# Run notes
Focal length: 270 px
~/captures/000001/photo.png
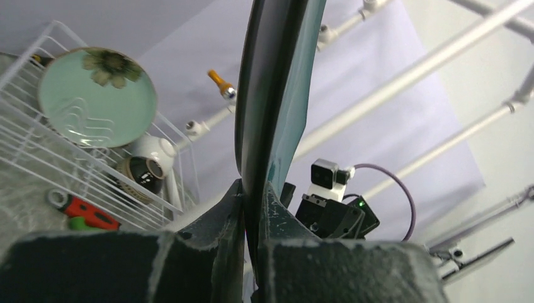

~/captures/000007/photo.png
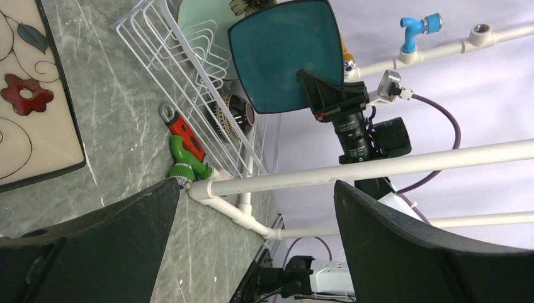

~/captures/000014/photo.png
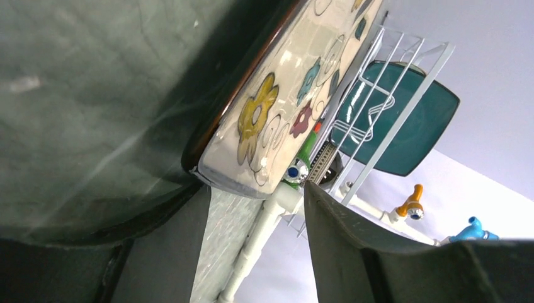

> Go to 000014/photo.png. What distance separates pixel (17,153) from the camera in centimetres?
5.2 cm
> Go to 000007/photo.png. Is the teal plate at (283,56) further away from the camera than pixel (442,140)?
nope
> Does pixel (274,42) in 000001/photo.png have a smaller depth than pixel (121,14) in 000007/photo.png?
yep
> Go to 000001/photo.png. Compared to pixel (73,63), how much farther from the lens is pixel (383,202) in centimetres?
46.2 cm
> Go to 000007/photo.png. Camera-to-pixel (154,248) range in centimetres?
11.8 cm
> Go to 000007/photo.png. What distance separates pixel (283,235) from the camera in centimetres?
77.9 cm
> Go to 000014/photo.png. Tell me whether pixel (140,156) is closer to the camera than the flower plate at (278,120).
yep
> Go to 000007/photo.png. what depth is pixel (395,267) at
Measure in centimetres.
7.9 cm
